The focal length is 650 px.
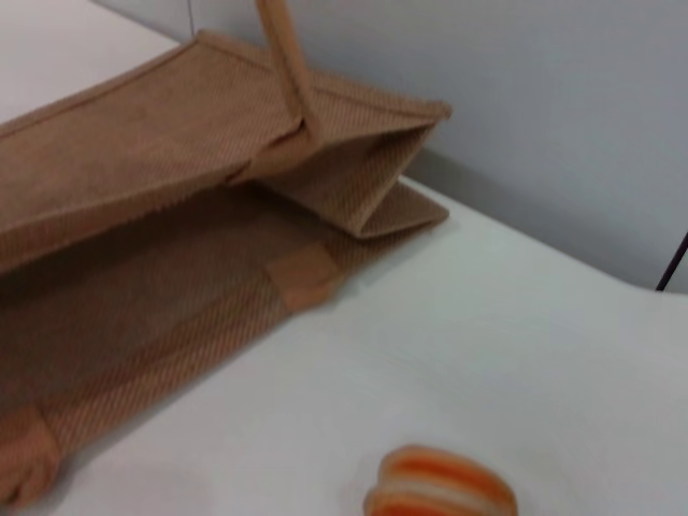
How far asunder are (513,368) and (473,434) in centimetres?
4.5

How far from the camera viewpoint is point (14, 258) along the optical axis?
29.7 centimetres

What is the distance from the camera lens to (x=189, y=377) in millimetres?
303

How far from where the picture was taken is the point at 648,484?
28.1cm

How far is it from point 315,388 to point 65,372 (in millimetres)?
113

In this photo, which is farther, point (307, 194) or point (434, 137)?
point (434, 137)

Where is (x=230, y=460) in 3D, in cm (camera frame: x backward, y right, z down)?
(-28.0, -5.2, 8.6)

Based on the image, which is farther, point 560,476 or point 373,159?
point 373,159

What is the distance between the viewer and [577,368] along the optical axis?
1.063 feet

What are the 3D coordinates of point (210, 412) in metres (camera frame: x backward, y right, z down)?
(-0.296, -0.064, 0.069)

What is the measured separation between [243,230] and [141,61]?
23.3cm

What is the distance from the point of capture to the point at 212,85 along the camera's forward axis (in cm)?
48.7

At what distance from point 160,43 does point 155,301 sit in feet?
1.005

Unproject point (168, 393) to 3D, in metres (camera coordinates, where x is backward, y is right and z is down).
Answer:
(-0.296, -0.083, 0.061)

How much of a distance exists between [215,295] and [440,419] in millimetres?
130

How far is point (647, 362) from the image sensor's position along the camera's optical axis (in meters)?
0.328

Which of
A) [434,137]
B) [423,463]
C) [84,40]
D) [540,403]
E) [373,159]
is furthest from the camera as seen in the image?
[84,40]

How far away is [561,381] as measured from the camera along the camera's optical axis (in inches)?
12.53

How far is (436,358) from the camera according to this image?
0.324m

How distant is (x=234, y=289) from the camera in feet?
1.118

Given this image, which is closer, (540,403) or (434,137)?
(540,403)

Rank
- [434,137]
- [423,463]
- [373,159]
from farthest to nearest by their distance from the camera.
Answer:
1. [434,137]
2. [373,159]
3. [423,463]

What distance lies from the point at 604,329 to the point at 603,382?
3.5 centimetres
